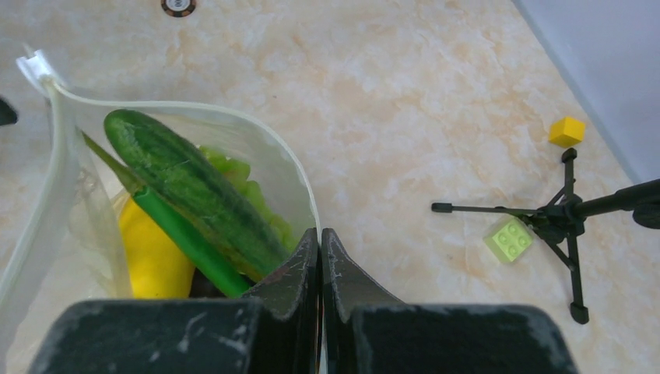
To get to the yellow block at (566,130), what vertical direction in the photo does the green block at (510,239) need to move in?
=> Up.
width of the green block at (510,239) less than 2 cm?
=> No.
